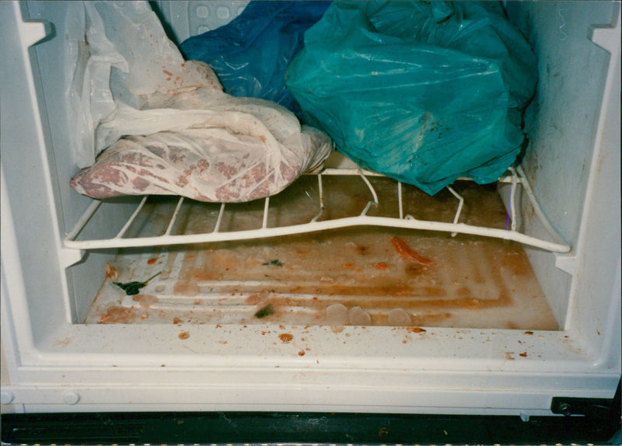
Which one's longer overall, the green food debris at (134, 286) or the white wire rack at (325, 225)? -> The white wire rack.
